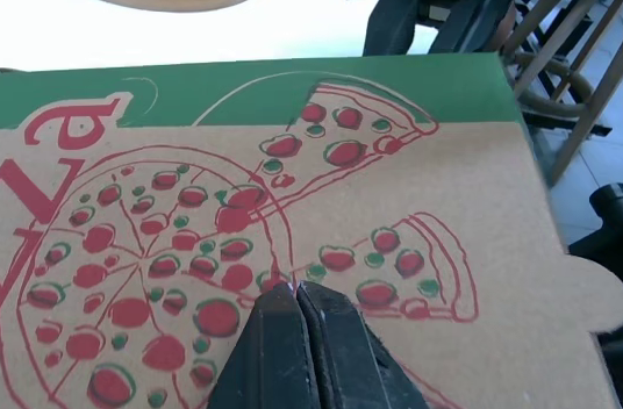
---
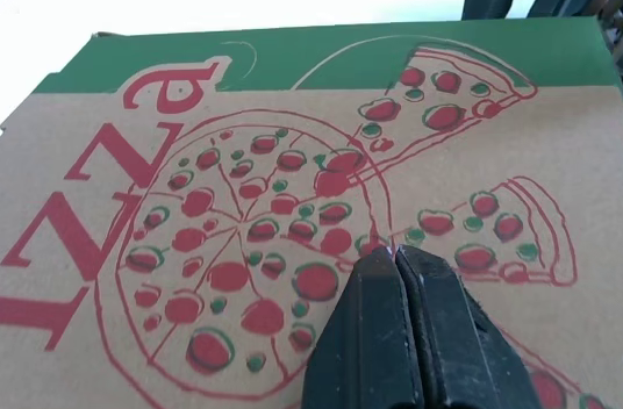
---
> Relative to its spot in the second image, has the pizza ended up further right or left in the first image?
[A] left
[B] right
A
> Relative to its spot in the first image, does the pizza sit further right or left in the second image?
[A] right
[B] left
A
